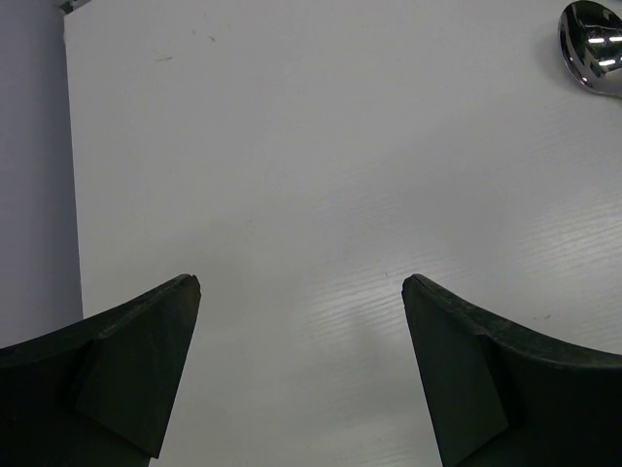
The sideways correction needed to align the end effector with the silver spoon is 17.7cm right.
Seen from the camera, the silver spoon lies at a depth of 23.3cm.
